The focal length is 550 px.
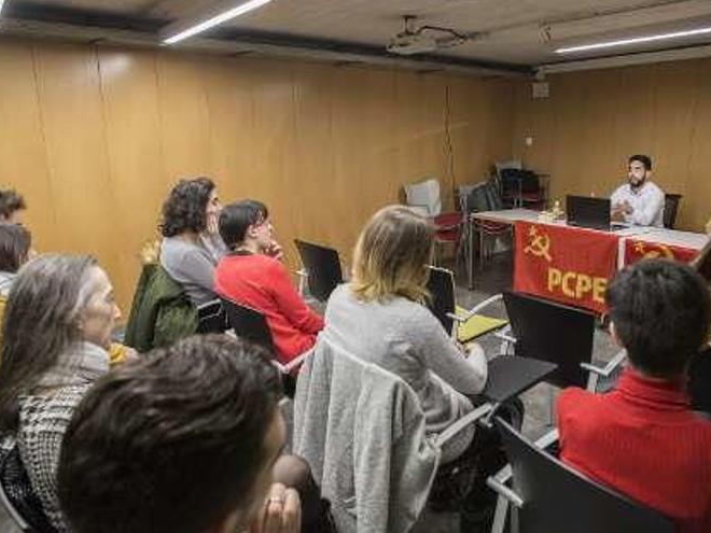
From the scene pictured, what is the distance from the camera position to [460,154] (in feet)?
22.6

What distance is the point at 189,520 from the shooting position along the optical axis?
0.58 meters

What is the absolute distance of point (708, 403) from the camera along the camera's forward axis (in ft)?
5.42

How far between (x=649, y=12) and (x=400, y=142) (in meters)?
2.94

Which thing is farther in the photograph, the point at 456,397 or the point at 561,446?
the point at 456,397

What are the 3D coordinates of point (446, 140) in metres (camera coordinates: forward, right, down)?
(6.70, 1.13, -1.56)

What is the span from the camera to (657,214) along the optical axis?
4780 mm

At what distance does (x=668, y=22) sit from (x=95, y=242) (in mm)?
4814

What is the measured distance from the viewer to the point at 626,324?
1.11m

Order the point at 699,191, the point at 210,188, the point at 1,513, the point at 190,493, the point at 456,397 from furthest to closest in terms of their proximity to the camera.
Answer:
the point at 699,191 > the point at 210,188 > the point at 1,513 > the point at 456,397 > the point at 190,493

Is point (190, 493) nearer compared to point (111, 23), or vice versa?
point (190, 493)

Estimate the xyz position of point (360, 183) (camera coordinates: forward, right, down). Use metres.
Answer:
(5.97, 0.06, -0.91)

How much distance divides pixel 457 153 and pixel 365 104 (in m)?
1.57

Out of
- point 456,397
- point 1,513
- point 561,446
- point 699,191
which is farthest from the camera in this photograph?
point 699,191

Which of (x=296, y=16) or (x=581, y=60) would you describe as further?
(x=581, y=60)

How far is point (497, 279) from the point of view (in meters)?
5.86

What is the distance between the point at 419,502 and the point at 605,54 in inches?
239

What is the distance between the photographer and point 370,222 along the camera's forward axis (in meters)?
1.77

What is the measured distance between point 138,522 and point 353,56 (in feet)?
16.6

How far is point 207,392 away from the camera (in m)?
0.60

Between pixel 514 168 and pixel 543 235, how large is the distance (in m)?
2.77

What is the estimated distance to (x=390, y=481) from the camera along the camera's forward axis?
59.4 inches

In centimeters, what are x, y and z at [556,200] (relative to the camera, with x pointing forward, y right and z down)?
(713, 267, -87)
